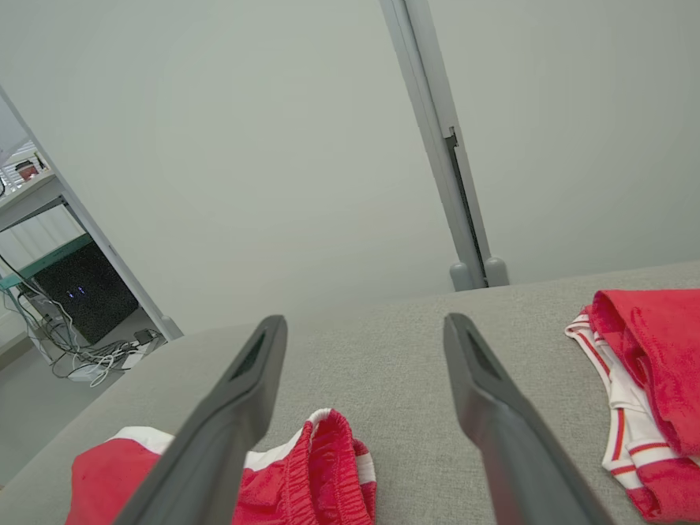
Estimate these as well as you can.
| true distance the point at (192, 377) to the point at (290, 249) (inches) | 18 |
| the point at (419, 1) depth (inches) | 24 |
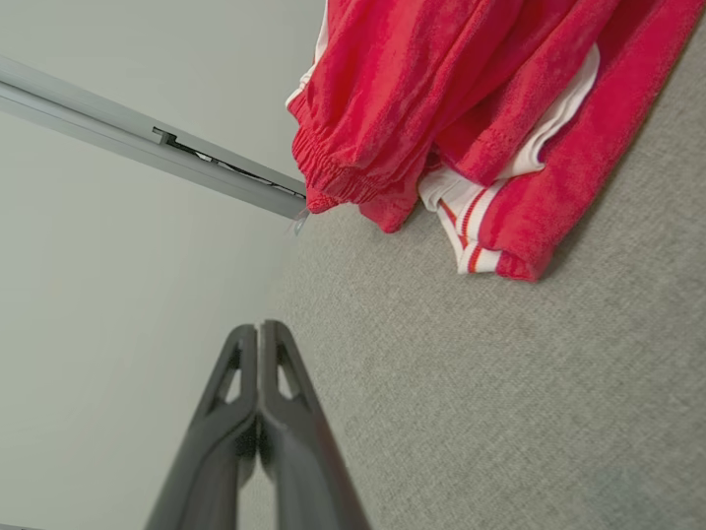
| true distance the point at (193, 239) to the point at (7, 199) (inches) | 11 |
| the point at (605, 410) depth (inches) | 6 |
